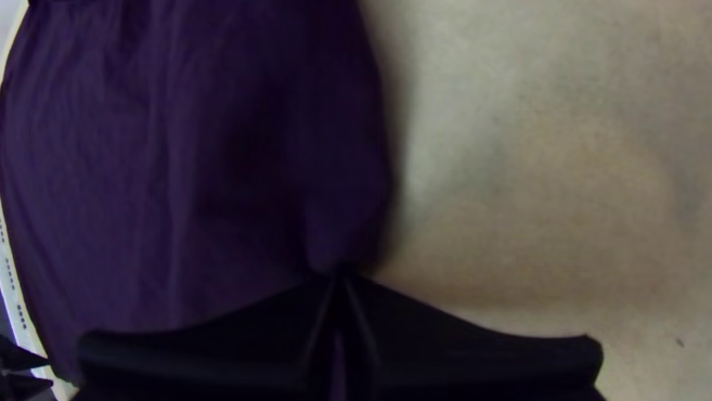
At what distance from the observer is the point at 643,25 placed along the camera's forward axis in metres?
0.06

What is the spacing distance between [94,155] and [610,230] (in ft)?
0.79

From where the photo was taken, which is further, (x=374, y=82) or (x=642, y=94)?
(x=374, y=82)

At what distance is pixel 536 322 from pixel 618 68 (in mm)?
68

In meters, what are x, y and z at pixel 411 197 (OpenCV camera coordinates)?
(0.015, -0.001, 0.100)

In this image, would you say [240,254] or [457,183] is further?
[240,254]

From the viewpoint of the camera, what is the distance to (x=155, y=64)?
136 mm

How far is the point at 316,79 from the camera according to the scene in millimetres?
100

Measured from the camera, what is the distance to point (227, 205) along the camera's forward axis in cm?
11.7

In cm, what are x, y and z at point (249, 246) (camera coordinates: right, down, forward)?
(-3.5, 1.5, 12.0)

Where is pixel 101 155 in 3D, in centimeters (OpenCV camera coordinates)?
(-14.3, -2.4, 17.3)

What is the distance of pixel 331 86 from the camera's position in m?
0.10

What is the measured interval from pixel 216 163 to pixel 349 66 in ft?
0.17

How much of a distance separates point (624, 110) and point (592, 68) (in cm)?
1.3

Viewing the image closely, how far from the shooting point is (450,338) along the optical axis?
0.05 metres

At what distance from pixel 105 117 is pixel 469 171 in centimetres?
18.2

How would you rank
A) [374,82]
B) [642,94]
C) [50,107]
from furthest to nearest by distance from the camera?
1. [50,107]
2. [374,82]
3. [642,94]

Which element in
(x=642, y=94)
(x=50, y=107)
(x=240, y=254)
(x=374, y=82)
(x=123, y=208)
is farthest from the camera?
(x=50, y=107)

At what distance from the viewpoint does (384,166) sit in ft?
0.33

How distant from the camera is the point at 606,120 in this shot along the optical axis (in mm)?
73

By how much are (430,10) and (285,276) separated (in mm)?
92

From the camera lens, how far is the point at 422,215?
3.92 inches

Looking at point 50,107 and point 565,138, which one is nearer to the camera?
point 565,138
